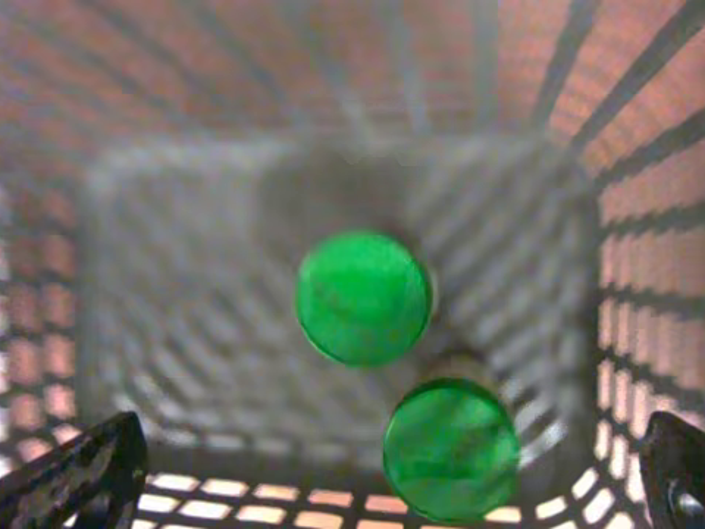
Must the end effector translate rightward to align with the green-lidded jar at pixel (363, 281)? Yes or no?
no

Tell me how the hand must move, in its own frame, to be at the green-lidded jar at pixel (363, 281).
left by 18 mm, down by 30 mm, forward by 129 mm

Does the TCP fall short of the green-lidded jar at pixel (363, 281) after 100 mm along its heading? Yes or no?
yes

